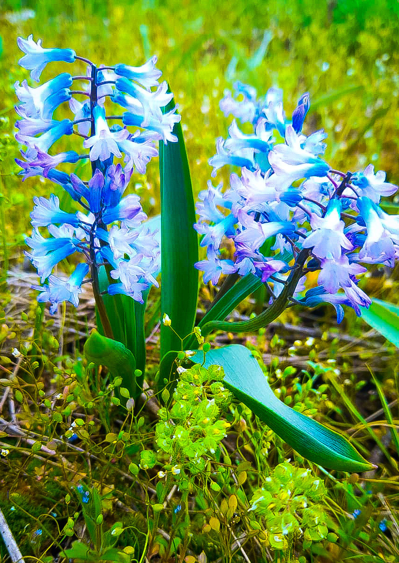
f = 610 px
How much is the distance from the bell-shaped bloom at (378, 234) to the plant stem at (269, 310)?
69 millimetres
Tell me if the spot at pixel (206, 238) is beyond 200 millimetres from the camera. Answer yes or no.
yes
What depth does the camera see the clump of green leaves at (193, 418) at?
288 millimetres
